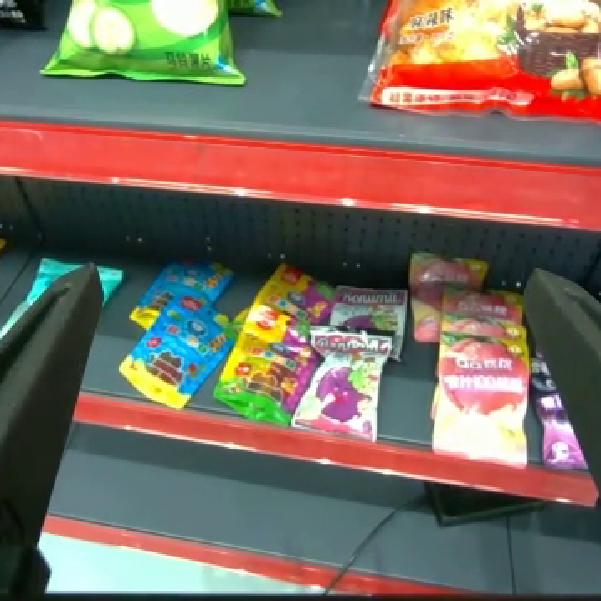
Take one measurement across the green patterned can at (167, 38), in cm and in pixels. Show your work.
Physical size ≈ 13.5 cm
Opposite edges: (63, 33), (230, 42)
Apparent size = √((230 - 63)² + (42 - 33)²) = 167 px
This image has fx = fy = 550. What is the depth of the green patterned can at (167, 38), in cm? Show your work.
Depth = focal length × physical size / apparent size = 550 × 13.5 / 167 = 44.5 cm
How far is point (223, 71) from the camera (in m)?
0.439
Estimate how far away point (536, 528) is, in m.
0.993
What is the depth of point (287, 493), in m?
1.040
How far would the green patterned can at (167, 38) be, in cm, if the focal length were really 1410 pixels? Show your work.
Depth = focal length × physical size / apparent size = 1410 × 13.5 / 167 = 114.0 cm
